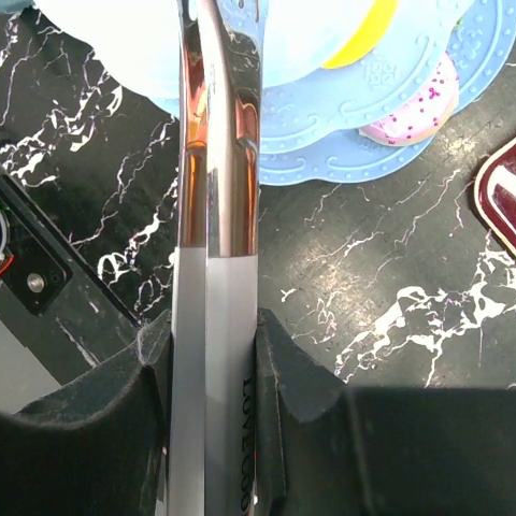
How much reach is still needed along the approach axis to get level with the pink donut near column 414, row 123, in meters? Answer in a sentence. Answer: Ignoring sideways offset, the pink donut near column 414, row 123 is ahead of the fingertips along the gripper's axis by 0.172 meters.
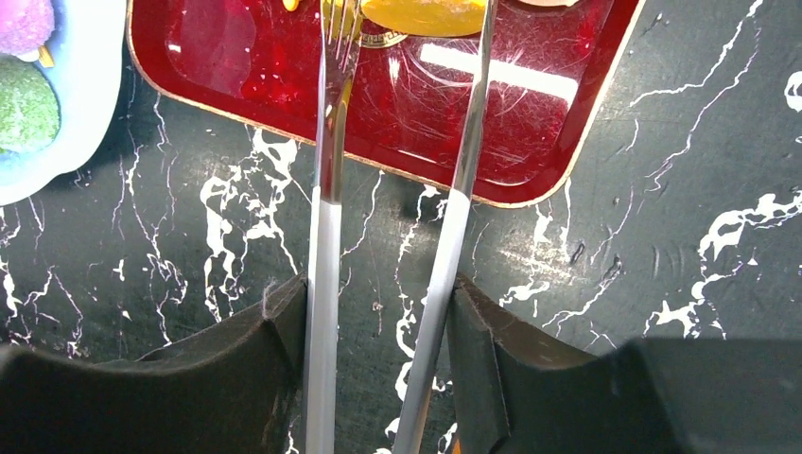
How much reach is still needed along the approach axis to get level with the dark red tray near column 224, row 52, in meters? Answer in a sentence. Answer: Ignoring sideways offset, the dark red tray near column 224, row 52 is ahead of the fingertips along the gripper's axis by 0.140 meters.
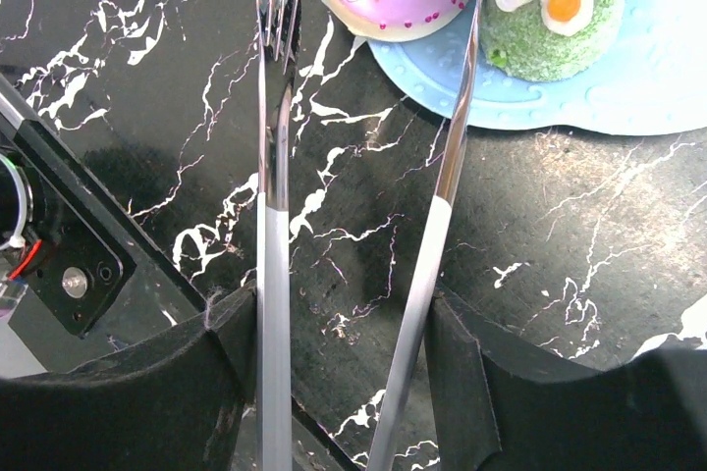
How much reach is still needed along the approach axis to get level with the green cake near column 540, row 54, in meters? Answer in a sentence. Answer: Ignoring sideways offset, the green cake near column 540, row 54 is ahead of the fingertips along the gripper's axis by 0.079 meters.
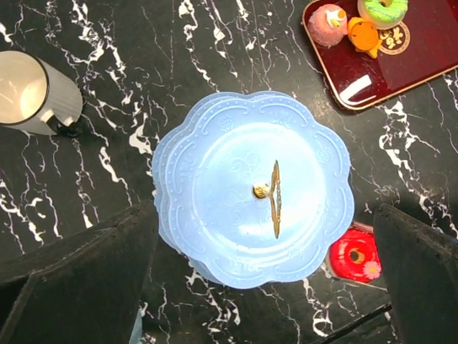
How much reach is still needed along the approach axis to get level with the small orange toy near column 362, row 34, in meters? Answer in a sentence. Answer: Ignoring sideways offset, the small orange toy near column 362, row 34 is ahead of the fingertips along the gripper's axis by 0.380 meters.
